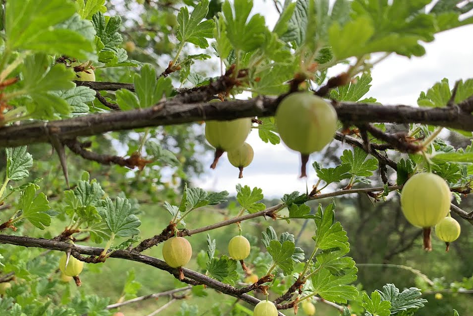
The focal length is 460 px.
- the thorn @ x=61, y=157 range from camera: 11.0 centimetres
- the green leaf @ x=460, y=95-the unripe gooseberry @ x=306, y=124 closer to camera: the unripe gooseberry
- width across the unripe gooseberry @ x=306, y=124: 1.3 centimetres
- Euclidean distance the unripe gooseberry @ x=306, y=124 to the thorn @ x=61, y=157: 5.9 centimetres
